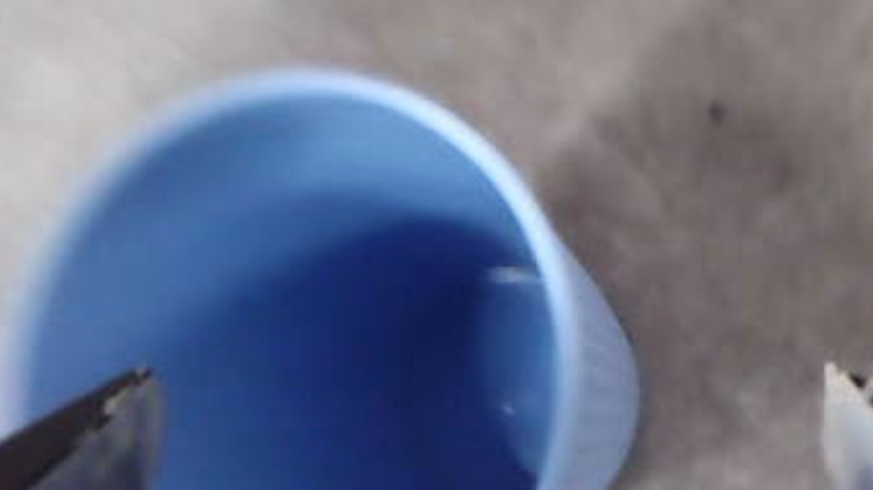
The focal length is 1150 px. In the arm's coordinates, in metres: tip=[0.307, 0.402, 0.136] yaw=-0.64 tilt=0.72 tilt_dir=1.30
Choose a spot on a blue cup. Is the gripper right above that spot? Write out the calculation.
Blue cup: pixel (388, 360)
Spot straight below the gripper: (557, 416)
Offset right in the image: about -0.058 m
Offset up in the image: about 0.019 m
Image right, in the arm's axes = (cos(yaw), sin(yaw)) = (cos(-0.64), sin(-0.64)) = (0.802, -0.597)
Image up, in the arm's axes = (-sin(yaw), cos(yaw)) = (0.597, 0.802)
Move = offset right * image right + offset up * image up = -0.058 * (0.802, -0.597) + 0.019 * (0.597, 0.802) = (-0.035, 0.050) m
New position = tip + move = (0.307, 0.402) + (-0.035, 0.050) = (0.272, 0.452) m
Distance to move = sqrt((-0.035)^2 + 0.050^2) = 0.061 m
Lined up (within 0.02 m)? 0.061 >= 0.02, so no
